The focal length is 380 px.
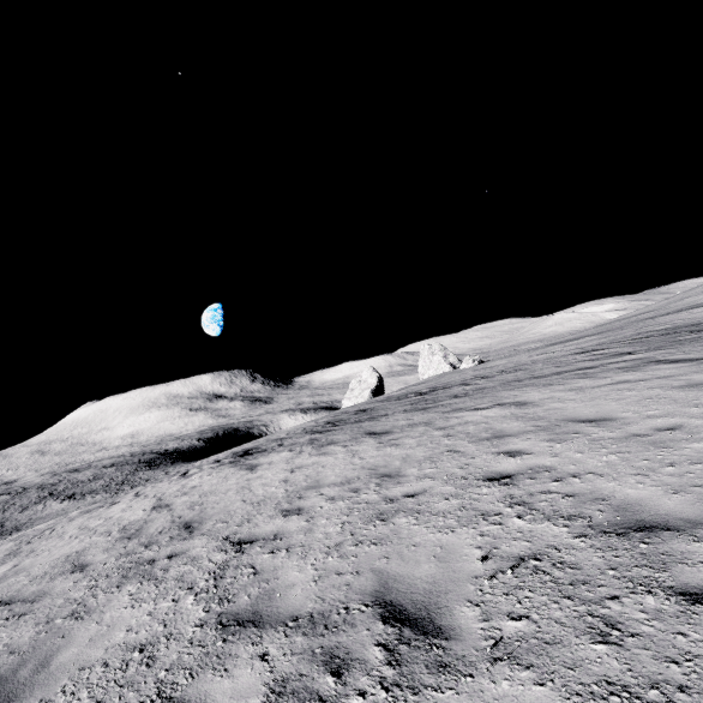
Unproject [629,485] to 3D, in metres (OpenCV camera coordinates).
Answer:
(3.36, 1.64, 4.66)

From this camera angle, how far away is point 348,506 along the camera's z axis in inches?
254

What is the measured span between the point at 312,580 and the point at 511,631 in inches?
90.7

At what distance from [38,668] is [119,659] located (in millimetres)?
1083

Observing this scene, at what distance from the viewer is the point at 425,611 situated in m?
3.41

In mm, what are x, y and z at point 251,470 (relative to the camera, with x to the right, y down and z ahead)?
(-3067, 3691, 11629)

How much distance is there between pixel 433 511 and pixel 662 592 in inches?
109

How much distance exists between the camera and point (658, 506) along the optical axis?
4.07 meters

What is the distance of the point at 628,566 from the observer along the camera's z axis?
3.33 meters

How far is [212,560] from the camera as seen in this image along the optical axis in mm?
5674

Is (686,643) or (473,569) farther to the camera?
(473,569)

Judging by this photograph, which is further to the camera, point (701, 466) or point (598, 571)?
point (701, 466)

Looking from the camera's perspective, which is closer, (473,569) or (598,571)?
(598,571)

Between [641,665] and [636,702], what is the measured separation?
0.95ft

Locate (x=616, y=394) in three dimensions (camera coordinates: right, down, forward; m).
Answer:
(5.98, 1.00, 8.74)

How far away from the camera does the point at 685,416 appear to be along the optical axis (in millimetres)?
6347

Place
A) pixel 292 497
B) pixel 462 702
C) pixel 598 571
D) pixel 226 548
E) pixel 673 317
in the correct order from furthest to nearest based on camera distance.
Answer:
1. pixel 673 317
2. pixel 292 497
3. pixel 226 548
4. pixel 598 571
5. pixel 462 702

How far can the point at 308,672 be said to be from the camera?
3.04 meters

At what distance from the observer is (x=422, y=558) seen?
169 inches

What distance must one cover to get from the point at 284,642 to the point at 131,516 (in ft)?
29.0

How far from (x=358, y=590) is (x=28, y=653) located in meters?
4.07

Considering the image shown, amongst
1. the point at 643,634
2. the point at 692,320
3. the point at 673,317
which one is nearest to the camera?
the point at 643,634

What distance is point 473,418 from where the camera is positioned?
10.3 m
